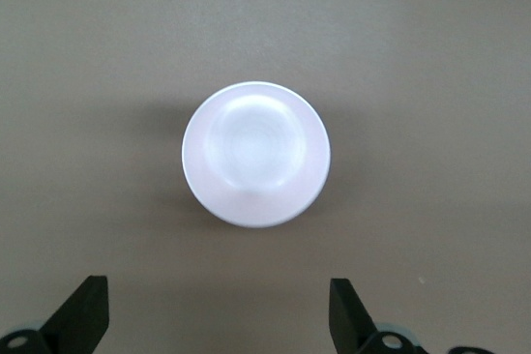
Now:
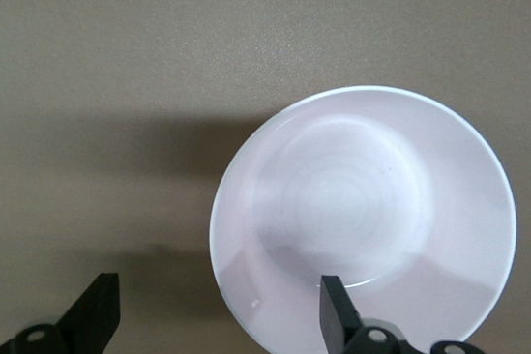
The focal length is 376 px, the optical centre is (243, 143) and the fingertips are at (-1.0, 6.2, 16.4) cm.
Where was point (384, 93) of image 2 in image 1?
[268, 86]
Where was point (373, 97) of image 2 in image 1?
[264, 87]
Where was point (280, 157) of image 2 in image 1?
[221, 119]
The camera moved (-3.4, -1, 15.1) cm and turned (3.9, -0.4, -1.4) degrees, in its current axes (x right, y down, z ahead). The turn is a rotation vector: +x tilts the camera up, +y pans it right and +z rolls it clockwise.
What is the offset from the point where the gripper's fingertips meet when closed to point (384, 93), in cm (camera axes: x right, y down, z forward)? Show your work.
Match in image 1: (268, 86)
Lens distortion: small
Corrected for the turn = (268, 86) rotated by (-3.9, 0.4, 1.4) degrees = (271, 113)
Shift in x = 271 - 384 = -113 px
Pixels from centre = 271 - 243 = 28 px
Depth = (focal length * move right - pixels from centre * move ahead) / shift = (376 * (-3.4) - 28 * 15.1) / (-113) = (-1278.4 - 422.8) / (-113) = -1701.2 / (-113) = 15.1 cm
Right of the camera = (x - centre x) * depth / focal length = (384 - 243) * 15.1 / 376 = 5.7 cm
Down from the camera = (y - centre y) * depth / focal length = (93 - 143) * 15.1 / 376 = -2.0 cm
Offset = (right, down, depth) - fingertips = (5.7, -2.0, 15.1) - (-1.0, 6.2, 16.4) = (6.7, -8.2, -1.3) cm
Between the fingers? no
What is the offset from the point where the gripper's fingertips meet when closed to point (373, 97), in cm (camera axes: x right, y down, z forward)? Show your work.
Match in image 1: (264, 87)
Lens distortion: small
Corrected for the turn = (264, 87) rotated by (-3.9, 0.4, 1.4) degrees = (268, 113)
Shift in x = 268 - 373 = -105 px
Pixels from centre = 268 - 243 = 25 px
Depth = (focal length * move right - pixels from centre * move ahead) / shift = (376 * (-3.4) - 25 * 15.1) / (-105) = (-1278.4 - 377.5) / (-105) = -1655.9 / (-105) = 15.8 cm
Right of the camera = (x - centre x) * depth / focal length = (373 - 243) * 15.8 / 376 = 5.5 cm
Down from the camera = (y - centre y) * depth / focal length = (97 - 143) * 15.8 / 376 = -1.9 cm
Offset = (right, down, depth) - fingertips = (5.5, -1.9, 15.8) - (-1.0, 6.2, 16.4) = (6.5, -8.1, -0.6) cm
Between the fingers? no
